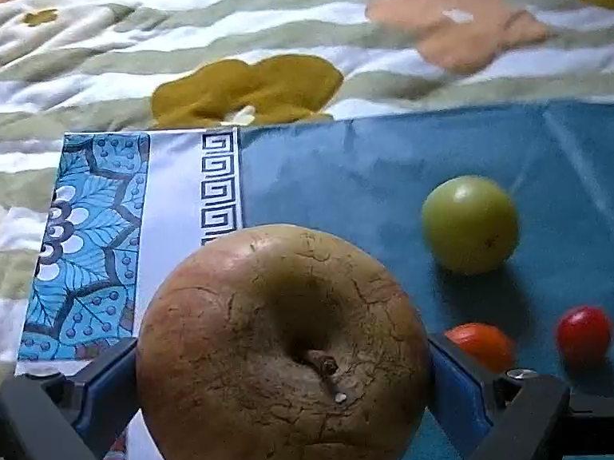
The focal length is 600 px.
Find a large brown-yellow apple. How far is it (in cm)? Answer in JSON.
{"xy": [283, 364], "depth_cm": 11.6}
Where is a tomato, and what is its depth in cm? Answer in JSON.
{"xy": [583, 334], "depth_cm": 26.7}
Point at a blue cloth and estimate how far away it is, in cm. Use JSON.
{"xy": [572, 169], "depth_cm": 37.9}
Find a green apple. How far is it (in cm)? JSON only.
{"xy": [469, 224], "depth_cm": 29.7}
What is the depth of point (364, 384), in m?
0.12
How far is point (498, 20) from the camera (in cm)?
88.2
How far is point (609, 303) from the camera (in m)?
0.30
